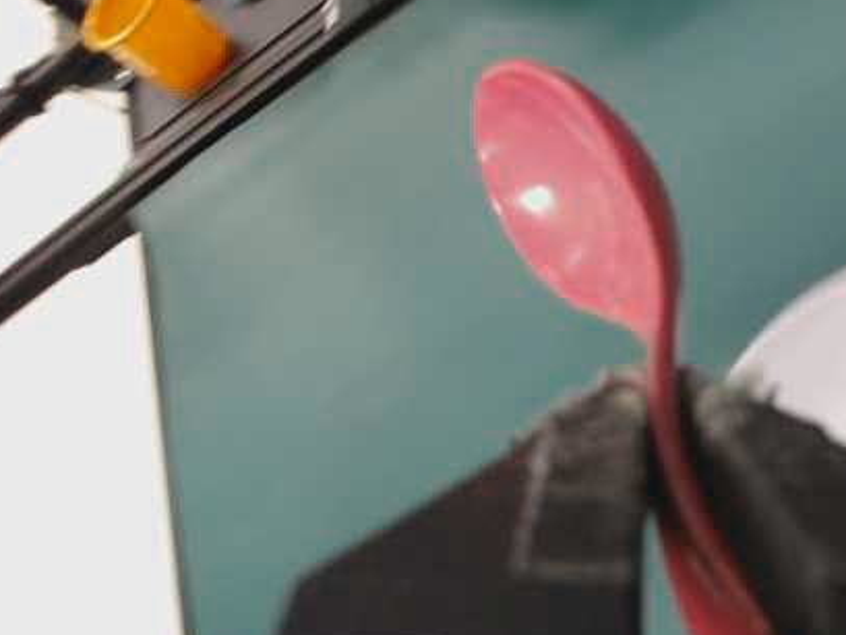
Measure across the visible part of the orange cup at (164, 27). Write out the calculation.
True size ≈ 5.2 cm
Endpoints: (127, 65), (191, 1)
Size in the image = sqrt((191 - 127)^2 + (65 - 1)^2) = 91 px
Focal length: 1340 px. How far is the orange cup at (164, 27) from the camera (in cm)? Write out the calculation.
Distance = focal length * true size / size in the image = 1340 * 5.2 / 91 = 76.6 cm
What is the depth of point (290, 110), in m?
0.725
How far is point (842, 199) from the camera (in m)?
0.500
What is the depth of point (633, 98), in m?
0.584
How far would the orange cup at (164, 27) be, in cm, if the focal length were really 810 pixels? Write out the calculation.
Distance = focal length * true size / size in the image = 810 * 5.2 / 91 = 46.3 cm
